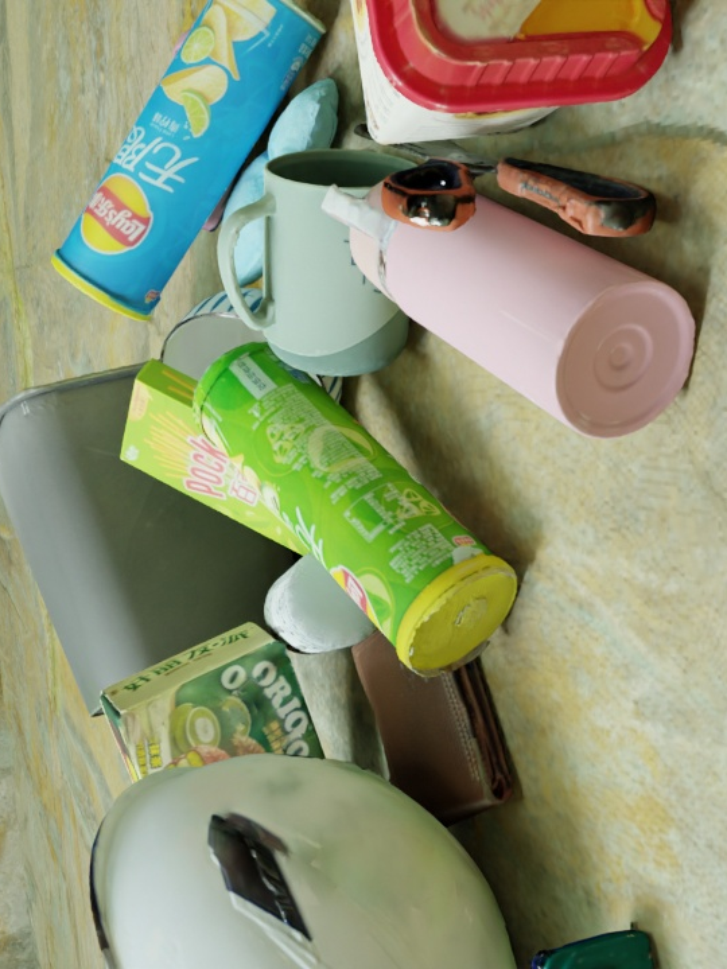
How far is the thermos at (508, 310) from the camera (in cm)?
54.0
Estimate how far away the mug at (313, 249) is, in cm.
66.4
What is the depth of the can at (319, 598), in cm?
75.5
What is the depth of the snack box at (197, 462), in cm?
79.2
